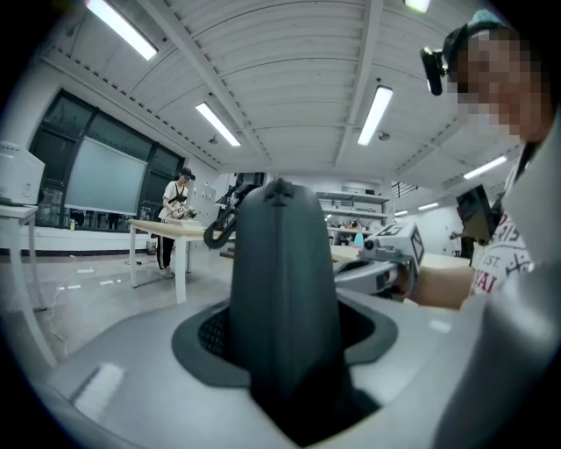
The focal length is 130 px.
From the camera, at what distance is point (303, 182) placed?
403.9cm

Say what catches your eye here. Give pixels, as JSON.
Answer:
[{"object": "glasses case", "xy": [284, 290]}]

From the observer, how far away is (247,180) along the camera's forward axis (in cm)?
445.9

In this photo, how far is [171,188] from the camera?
4.825ft
